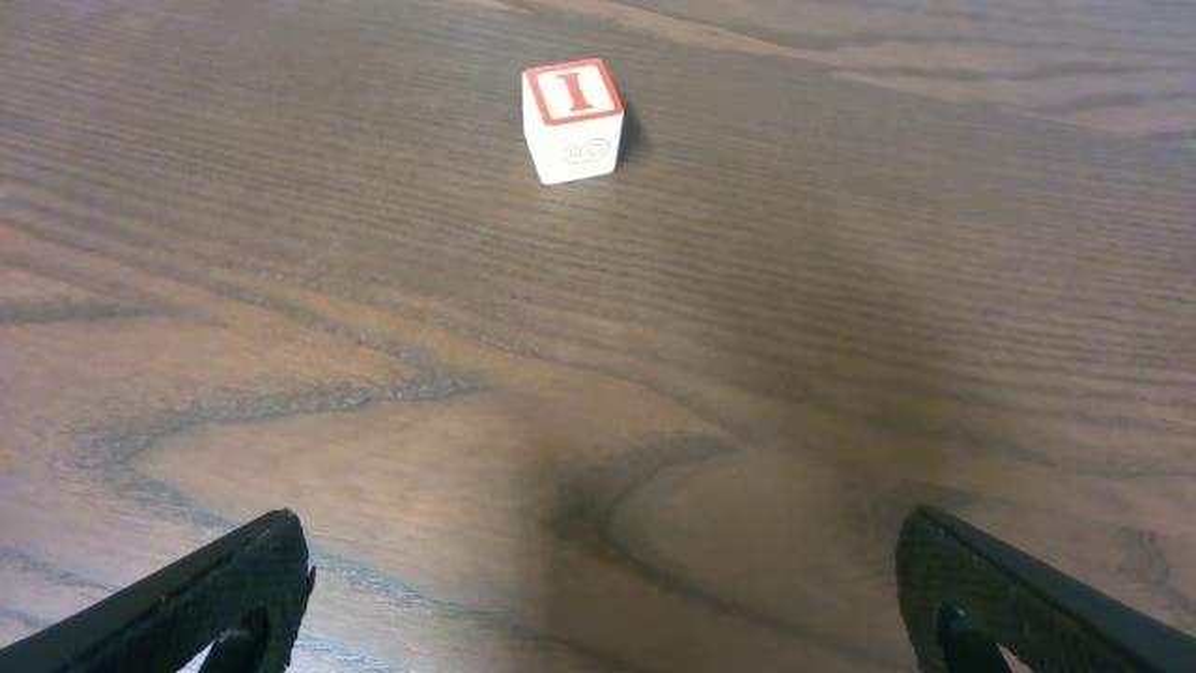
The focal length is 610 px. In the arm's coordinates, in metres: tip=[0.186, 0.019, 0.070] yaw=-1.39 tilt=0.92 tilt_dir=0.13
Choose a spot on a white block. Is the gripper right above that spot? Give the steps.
White block: at (570, 96)
Going straight down, the gripper lands at: (572, 600)
Gap right in the image ≈ -0.005 m
Gap up in the image ≈ 0.160 m
Image right, in the arm's axes = (cos(yaw), sin(yaw)) = (cos(-1.39), sin(-1.39)) = (0.180, -0.984)
Image up, in the arm's axes = (-sin(yaw), cos(yaw)) = (0.984, 0.180)
Move = gap right · image right + gap up · image up = -0.005 · (0.180, -0.984) + 0.160 · (0.984, 0.180) = (0.157, 0.034) m
Target = tip + move = (0.186, 0.019) + (0.157, 0.034) = (0.343, 0.053) m
Length of the move = √(0.157² + 0.034²) = 0.161 m
Lined up (within 0.02 m)? 0.161 ≥ 0.02, so no
